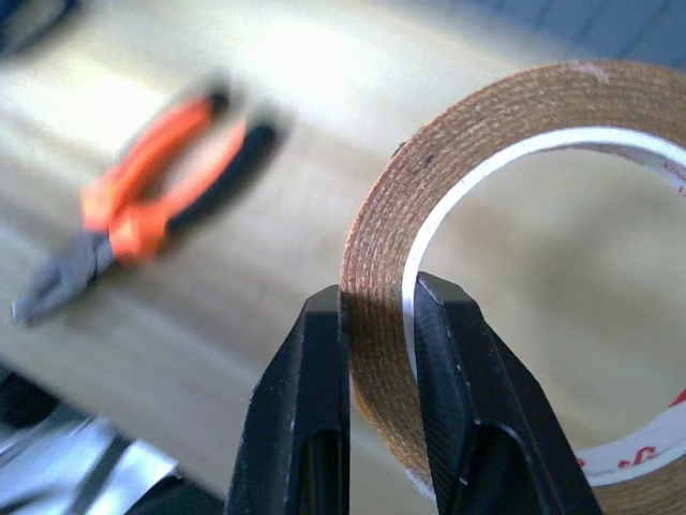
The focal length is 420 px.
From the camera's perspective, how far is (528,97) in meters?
0.09

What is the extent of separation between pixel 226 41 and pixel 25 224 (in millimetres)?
149

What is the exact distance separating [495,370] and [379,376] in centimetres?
3.5

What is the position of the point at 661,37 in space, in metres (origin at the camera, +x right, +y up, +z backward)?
(0.169, 0.114, -0.218)

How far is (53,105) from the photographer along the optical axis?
0.23 meters

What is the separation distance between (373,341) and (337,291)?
0.57 inches

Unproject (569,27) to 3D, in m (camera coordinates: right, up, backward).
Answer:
(0.130, 0.129, -0.235)

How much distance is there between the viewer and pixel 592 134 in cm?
9.4

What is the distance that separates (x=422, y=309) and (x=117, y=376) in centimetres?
16.7

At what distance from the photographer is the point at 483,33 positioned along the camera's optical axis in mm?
254

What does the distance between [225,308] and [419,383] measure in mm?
139

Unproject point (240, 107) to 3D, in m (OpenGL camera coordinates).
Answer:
(-0.054, 0.083, -0.235)

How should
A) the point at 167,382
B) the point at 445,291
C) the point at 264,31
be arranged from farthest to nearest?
the point at 264,31, the point at 167,382, the point at 445,291

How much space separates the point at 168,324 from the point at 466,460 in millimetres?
173

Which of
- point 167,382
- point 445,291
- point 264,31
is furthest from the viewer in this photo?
point 264,31

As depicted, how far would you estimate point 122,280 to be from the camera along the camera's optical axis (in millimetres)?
207

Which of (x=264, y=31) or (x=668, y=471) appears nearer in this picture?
(x=668, y=471)

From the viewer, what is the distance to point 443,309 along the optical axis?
8.2 cm

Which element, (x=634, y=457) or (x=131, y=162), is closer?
(x=634, y=457)

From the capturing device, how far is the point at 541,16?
0.24 m

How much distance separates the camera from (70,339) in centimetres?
19.9

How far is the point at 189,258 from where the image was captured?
21.1 centimetres

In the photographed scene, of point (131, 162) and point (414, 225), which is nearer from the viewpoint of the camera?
point (414, 225)
